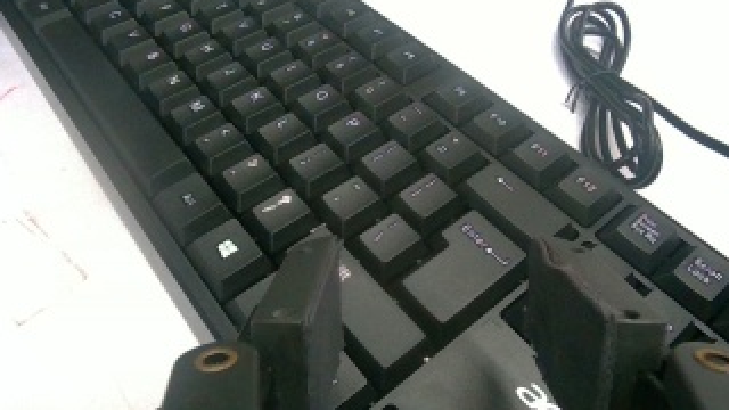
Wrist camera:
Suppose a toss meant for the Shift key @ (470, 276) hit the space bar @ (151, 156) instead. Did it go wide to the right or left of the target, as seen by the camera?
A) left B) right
A) left
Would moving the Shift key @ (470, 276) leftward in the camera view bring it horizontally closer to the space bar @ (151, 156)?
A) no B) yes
B) yes
